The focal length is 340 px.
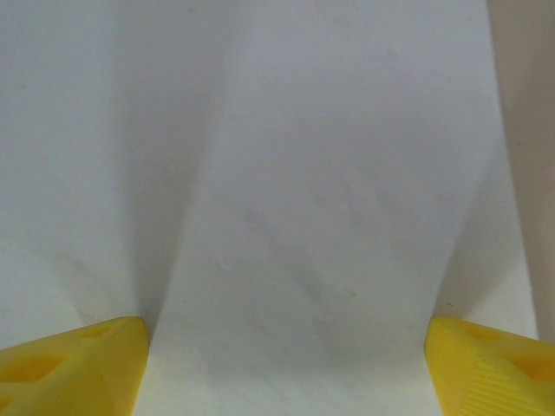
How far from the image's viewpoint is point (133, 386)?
86mm

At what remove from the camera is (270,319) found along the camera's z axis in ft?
0.311

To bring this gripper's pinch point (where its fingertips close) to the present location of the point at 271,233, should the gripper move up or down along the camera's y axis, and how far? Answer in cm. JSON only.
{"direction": "up", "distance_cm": 2.8}

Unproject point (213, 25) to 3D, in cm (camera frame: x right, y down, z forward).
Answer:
(-1.6, -4.4, 8.2)

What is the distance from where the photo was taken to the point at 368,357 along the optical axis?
0.097 m

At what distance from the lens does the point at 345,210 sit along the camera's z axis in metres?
0.090

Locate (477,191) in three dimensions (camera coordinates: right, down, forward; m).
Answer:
(0.052, -0.005, 0.089)

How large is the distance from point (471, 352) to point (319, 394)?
47 millimetres

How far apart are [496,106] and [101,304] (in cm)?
11.7

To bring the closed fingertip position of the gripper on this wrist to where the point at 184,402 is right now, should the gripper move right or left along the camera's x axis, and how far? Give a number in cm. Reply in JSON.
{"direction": "left", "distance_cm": 3.0}

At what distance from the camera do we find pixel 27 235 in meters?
0.090

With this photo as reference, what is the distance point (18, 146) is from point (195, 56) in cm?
5.1

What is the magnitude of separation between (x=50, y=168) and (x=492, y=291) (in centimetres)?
12.3

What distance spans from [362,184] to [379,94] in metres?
0.023

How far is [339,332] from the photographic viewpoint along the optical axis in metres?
0.096

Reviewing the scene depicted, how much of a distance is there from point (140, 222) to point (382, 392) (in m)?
0.084

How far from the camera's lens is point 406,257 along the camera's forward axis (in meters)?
0.092

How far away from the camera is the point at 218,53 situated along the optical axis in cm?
8.3

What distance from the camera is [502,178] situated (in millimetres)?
89

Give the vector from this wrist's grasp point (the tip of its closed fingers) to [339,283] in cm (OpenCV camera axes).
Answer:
(1.4, -1.4, 0.0)

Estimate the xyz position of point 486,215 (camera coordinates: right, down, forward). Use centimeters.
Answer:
(5.5, 0.2, 9.0)

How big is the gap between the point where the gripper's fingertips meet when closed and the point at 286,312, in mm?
6
